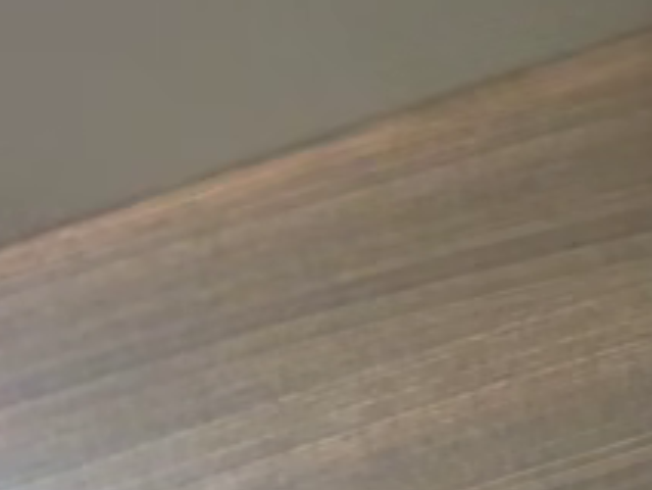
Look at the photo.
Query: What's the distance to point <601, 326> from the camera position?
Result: 43.9 centimetres.
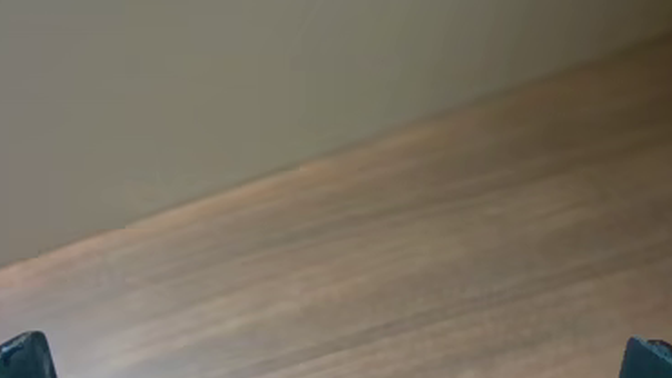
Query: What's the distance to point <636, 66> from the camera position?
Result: 65.2 centimetres.
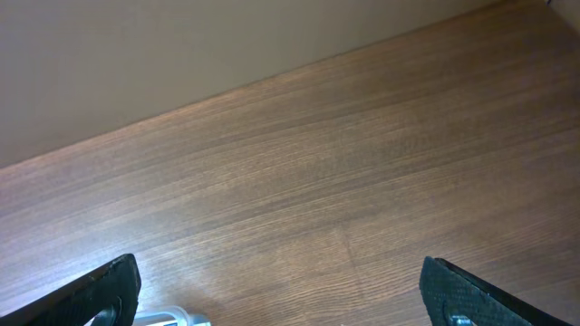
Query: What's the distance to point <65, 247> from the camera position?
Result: 43.5 centimetres.
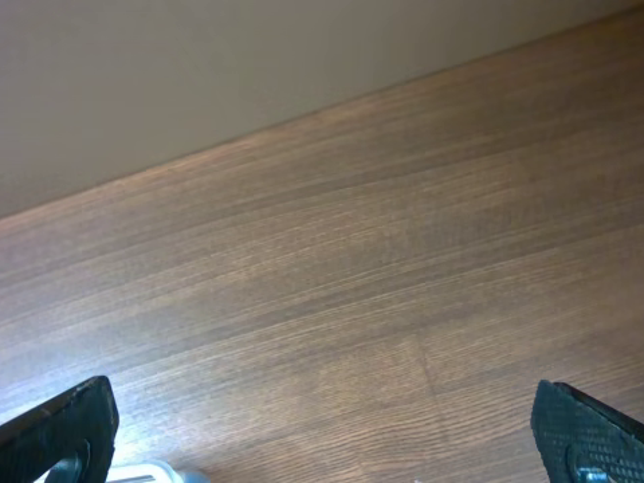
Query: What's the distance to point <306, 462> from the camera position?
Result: 36.6 centimetres.
